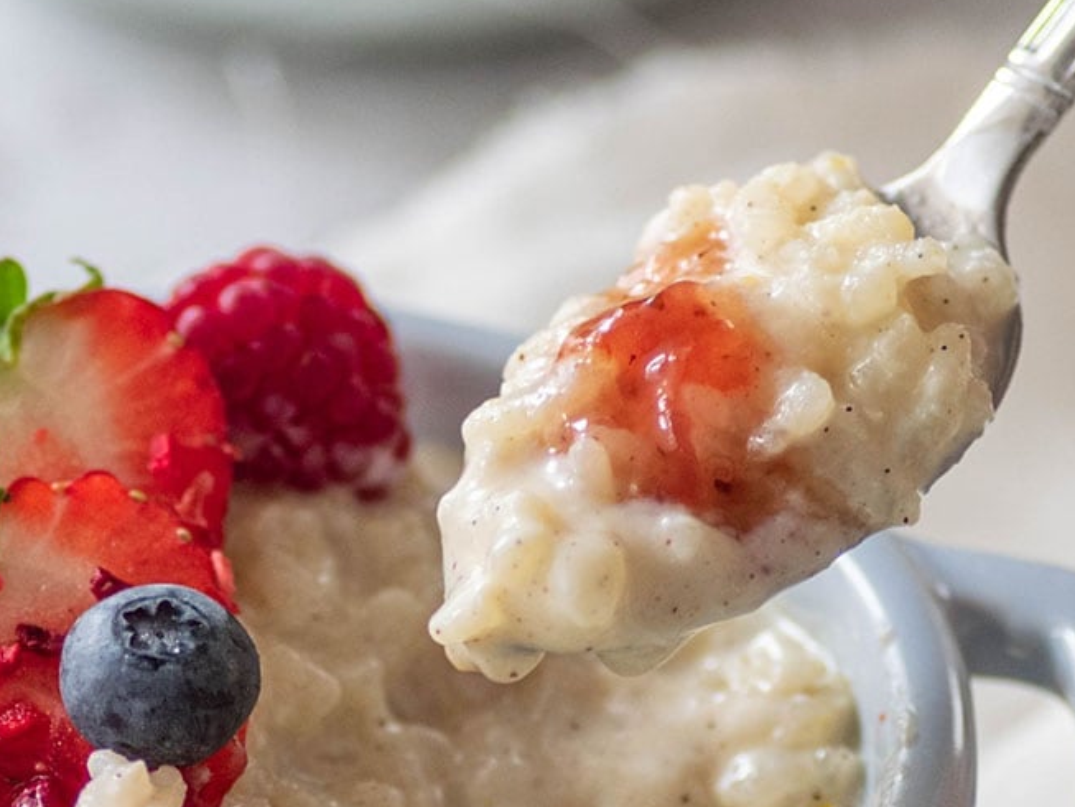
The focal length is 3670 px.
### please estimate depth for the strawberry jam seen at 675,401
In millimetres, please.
270 millimetres.

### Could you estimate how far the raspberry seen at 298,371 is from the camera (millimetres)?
301 millimetres.

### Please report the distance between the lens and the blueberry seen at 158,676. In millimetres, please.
264 millimetres.

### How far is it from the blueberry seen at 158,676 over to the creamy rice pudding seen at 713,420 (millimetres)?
44 millimetres.

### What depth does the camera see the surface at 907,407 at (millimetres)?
274 millimetres.

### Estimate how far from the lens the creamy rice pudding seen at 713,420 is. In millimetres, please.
271 millimetres.

